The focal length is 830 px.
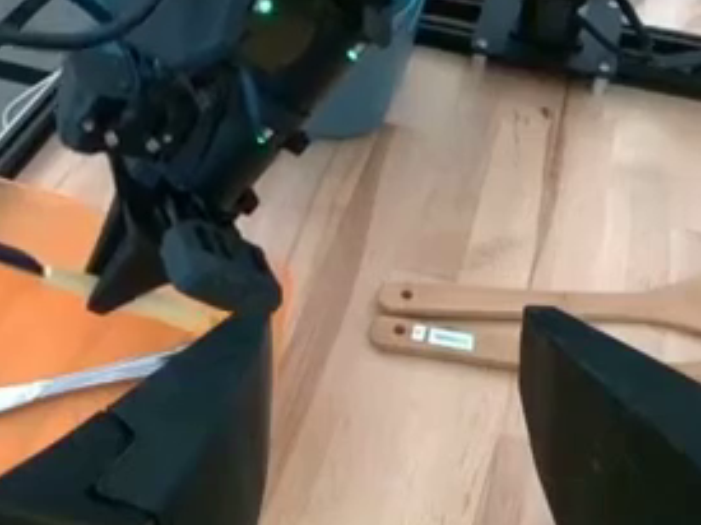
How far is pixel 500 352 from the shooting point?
20.86 inches

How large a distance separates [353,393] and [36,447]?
18.6 centimetres

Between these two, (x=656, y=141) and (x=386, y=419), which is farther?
(x=656, y=141)

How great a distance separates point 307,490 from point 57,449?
16.27 inches

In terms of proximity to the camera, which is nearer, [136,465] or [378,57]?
[136,465]

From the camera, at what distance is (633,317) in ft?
1.82

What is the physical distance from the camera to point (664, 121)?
2.282ft

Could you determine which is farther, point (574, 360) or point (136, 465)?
point (574, 360)

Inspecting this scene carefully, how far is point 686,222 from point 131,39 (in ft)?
1.47

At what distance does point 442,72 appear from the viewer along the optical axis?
729 mm

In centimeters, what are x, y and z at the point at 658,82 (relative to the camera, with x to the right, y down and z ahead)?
(26.9, -15.8, 71.8)

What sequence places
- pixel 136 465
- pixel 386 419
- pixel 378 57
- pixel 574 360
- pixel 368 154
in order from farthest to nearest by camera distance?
1. pixel 368 154
2. pixel 378 57
3. pixel 386 419
4. pixel 574 360
5. pixel 136 465

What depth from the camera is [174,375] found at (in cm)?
8.3

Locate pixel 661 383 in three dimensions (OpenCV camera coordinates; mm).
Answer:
(31, 12, 83)

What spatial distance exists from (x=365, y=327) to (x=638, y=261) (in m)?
0.20

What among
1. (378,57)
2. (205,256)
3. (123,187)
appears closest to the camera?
(205,256)

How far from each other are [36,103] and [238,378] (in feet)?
2.06

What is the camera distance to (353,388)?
0.51m

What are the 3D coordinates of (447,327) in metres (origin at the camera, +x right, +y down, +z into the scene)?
(0.062, 0.041, 0.544)

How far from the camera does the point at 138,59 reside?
0.35 m

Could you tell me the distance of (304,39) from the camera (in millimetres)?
362

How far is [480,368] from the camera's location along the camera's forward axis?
20.69 inches

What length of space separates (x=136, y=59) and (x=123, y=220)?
11.0 centimetres
